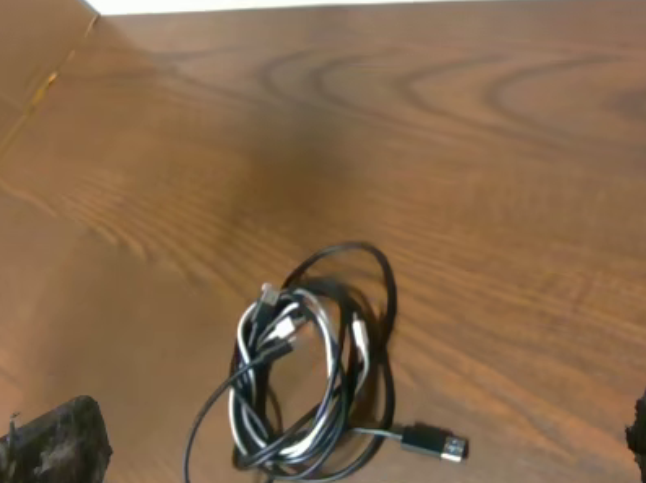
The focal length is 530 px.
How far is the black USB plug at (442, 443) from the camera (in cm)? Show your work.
Actual size ≈ 4.2 cm
Endpoints: (403, 433), (467, 450)
Apparent size = √((467 - 403)² + (450 - 433)²) = 66 px
Distance = focal length · actual size / apparent size = 530 · 4.2 / 66 = 33.7 cm
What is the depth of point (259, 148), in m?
0.545
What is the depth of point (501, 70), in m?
0.439
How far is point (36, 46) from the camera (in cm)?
88.0
